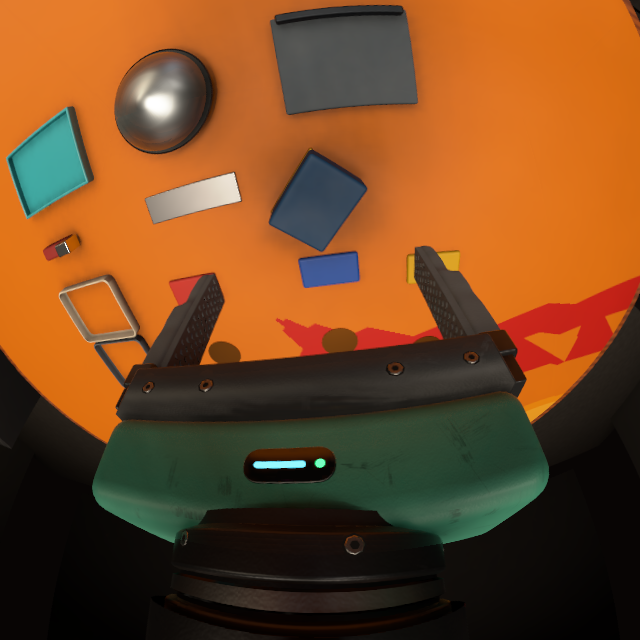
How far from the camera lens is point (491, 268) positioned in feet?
0.976

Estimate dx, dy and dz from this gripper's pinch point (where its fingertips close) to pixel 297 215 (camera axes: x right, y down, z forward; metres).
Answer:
(-0.015, -0.060, 0.070)

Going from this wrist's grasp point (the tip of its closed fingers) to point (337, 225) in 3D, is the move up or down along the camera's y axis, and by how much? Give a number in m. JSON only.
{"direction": "up", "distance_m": 0.053}

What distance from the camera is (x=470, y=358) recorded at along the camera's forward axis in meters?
0.070

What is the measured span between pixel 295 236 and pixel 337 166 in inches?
2.71

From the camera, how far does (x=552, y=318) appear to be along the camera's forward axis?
34.2 centimetres

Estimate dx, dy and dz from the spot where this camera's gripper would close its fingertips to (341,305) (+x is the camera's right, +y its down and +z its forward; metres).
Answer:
(0.027, 0.009, 0.167)

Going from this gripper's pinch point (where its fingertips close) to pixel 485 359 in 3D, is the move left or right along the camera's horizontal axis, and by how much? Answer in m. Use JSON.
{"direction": "right", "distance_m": 0.046}

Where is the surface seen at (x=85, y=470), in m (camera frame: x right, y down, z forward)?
(-3.217, 2.065, 2.844)

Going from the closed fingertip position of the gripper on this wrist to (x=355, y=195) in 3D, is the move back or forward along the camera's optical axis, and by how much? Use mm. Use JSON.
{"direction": "forward", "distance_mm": 61}

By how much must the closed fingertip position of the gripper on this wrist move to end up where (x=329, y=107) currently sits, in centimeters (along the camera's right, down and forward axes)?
(1.1, -14.6, 3.6)

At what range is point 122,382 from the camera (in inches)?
16.13

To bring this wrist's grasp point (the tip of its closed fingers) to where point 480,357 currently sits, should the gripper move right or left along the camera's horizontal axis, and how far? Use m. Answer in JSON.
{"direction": "right", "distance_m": 0.045}

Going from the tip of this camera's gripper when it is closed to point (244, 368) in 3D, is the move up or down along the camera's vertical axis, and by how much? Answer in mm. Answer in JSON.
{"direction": "down", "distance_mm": 39}

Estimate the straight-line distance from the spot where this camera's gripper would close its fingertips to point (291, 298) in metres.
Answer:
0.163

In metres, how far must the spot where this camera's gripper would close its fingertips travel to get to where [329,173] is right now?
0.101

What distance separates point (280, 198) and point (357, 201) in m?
0.066

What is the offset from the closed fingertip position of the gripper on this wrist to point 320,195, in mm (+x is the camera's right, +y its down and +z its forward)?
(3, -73, 60)

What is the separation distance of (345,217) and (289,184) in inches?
2.11

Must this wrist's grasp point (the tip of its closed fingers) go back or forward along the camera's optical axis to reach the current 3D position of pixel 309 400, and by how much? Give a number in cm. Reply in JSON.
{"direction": "back", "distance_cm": 9.4}
